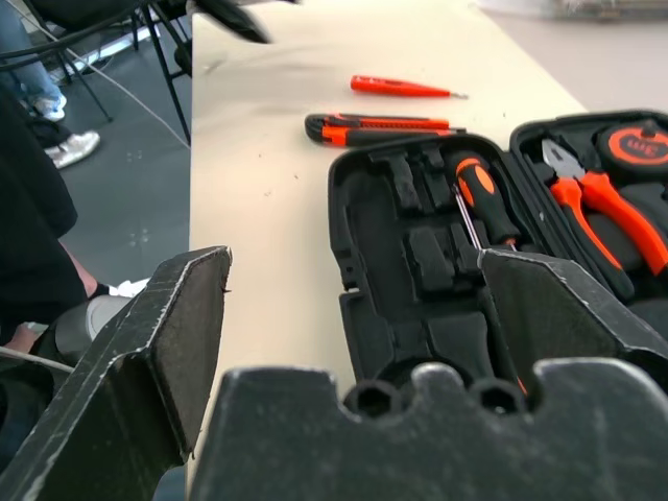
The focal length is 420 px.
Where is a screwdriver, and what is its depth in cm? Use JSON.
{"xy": [483, 197], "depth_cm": 29.8}
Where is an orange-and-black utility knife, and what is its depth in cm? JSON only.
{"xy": [337, 129], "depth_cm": 38.0}
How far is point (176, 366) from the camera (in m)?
0.065
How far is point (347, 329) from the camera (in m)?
0.245
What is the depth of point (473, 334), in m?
0.238
